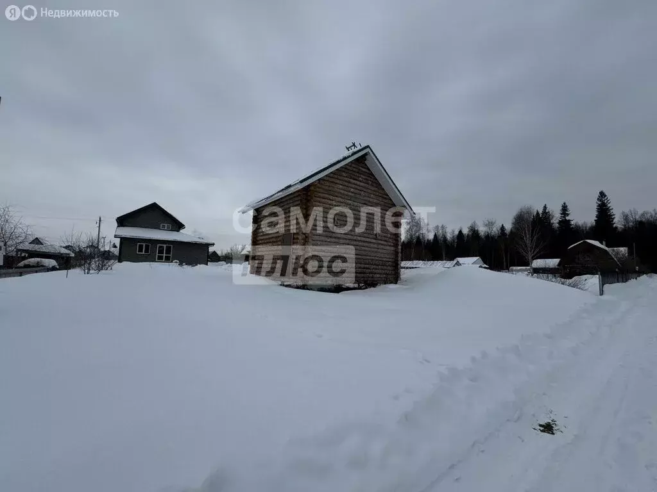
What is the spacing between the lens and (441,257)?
6594 cm

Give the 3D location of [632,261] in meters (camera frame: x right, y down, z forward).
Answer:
(35.68, 1.77, 34.22)

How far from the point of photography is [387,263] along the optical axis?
13.2 meters

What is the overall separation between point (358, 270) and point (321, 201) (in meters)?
3.28

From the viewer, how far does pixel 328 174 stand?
11.2m

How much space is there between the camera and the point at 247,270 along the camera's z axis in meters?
16.4

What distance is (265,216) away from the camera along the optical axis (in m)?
13.5

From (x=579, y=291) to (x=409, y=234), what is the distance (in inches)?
2054

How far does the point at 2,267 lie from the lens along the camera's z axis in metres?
12.2

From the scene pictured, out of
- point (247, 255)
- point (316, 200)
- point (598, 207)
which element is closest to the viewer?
point (316, 200)

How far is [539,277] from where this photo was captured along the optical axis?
67.5ft

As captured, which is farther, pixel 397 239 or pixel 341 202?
pixel 397 239

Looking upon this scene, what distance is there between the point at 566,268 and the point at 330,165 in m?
30.8

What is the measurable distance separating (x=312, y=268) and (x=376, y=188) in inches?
195

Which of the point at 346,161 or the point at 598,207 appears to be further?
the point at 598,207

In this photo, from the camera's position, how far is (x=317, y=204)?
428 inches

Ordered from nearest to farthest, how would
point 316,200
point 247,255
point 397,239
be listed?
point 316,200
point 397,239
point 247,255

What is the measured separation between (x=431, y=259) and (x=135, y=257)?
183ft

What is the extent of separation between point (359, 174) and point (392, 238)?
3.42m

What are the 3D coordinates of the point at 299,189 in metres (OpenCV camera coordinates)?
(-1.07, -2.10, 10.91)

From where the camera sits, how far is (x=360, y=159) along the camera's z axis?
12367mm

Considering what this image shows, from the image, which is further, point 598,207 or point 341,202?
point 598,207

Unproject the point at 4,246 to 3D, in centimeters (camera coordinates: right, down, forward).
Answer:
(-1227, 1, 1102)
